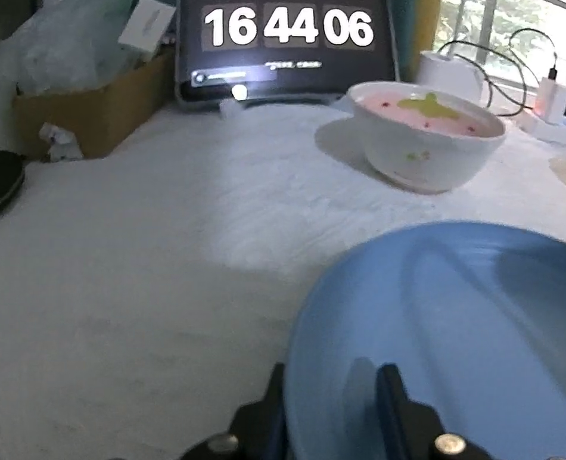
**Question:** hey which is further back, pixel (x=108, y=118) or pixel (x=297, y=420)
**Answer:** Pixel (x=108, y=118).

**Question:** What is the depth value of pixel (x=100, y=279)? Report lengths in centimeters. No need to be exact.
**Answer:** Roughly 18cm.

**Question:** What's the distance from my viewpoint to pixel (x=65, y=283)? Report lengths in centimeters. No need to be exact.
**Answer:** Roughly 18cm.

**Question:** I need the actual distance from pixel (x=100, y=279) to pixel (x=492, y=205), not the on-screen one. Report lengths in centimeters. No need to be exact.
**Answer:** Roughly 26cm.

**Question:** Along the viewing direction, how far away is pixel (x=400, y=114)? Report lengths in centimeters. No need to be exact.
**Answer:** Roughly 29cm.

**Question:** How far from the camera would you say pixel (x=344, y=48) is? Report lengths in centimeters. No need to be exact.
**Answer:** Roughly 38cm.

